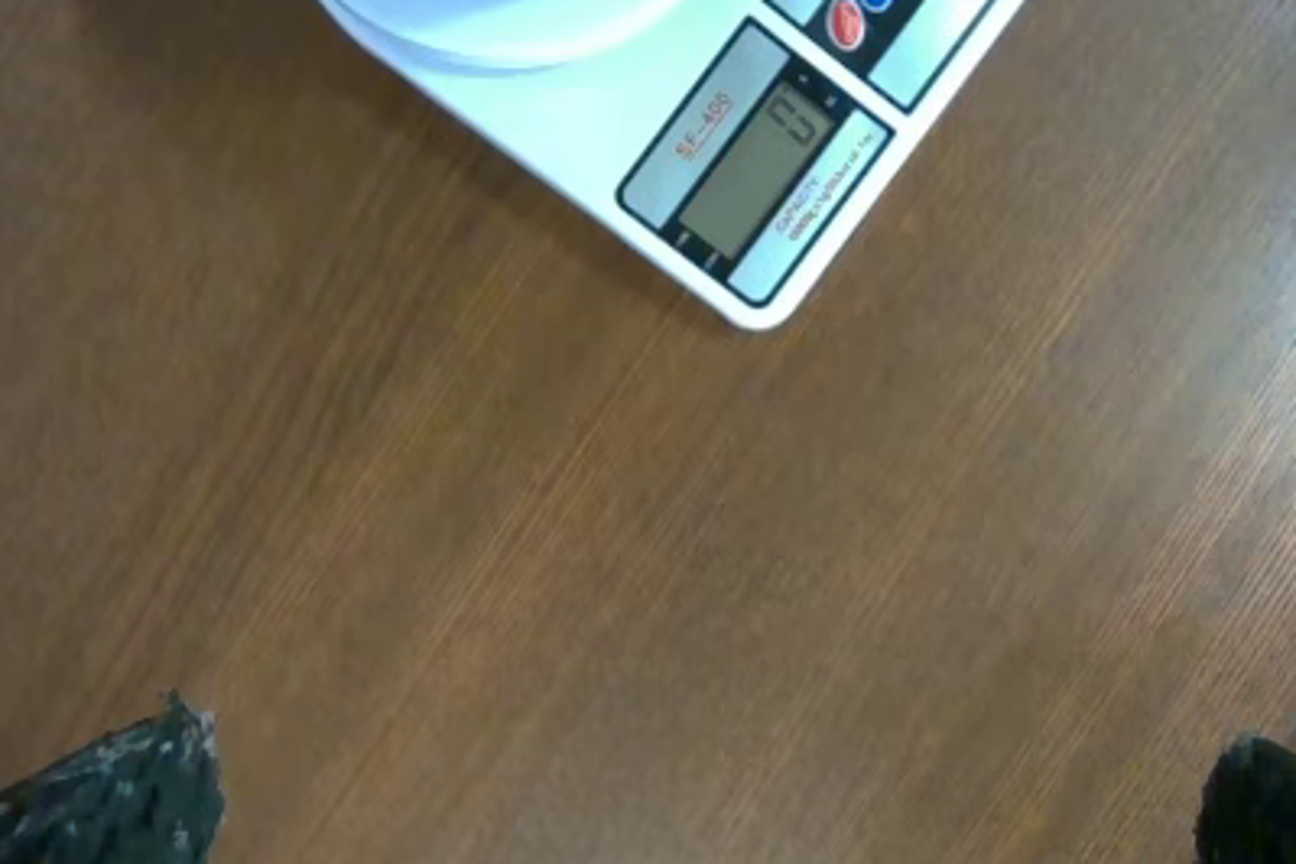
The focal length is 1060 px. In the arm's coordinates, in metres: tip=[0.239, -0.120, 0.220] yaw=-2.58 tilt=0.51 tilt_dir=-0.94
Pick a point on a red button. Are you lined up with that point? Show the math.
Red button: at (842, 21)
Spot straight below the gripper: (749, 561)
Offset right in the image ≈ 0.026 m
Offset up in the image ≈ 0.161 m
Image right, in the arm's axes = (cos(yaw), sin(yaw)) = (cos(-2.58), sin(-2.58)) = (-0.846, -0.533)
Image up, in the arm's axes = (-sin(yaw), cos(yaw)) = (0.533, -0.846)
Move = offset right × image right + offset up × image up = 0.026 × (-0.846, -0.533) + 0.161 × (0.533, -0.846) = (0.064, -0.150) m
New position = tip + move = (0.239, -0.120) + (0.064, -0.150) = (0.303, -0.270) m
Length of the move = √(0.064² + (-0.150)²) = 0.163 m
Lined up (within 0.02 m)? 0.163 ≥ 0.02, so no
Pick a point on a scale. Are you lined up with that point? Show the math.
Scale: at (712, 82)
Spot straight below the gripper: (749, 561)
Offset right in the image ≈ -0.012 m
Offset up in the image ≈ 0.141 m
Image right, in the arm's axes = (cos(yaw), sin(yaw)) = (cos(-2.58), sin(-2.58)) = (-0.846, -0.533)
Image up, in the arm's axes = (-sin(yaw), cos(yaw)) = (0.533, -0.846)
Move = offset right × image right + offset up × image up = -0.012 × (-0.846, -0.533) + 0.141 × (0.533, -0.846) = (0.085, -0.113) m
New position = tip + move = (0.239, -0.120) + (0.085, -0.113) = (0.324, -0.233) m
Length of the move = √(0.085² + (-0.113)²) = 0.141 m
Lined up (within 0.02 m)? 0.141 ≥ 0.02, so no
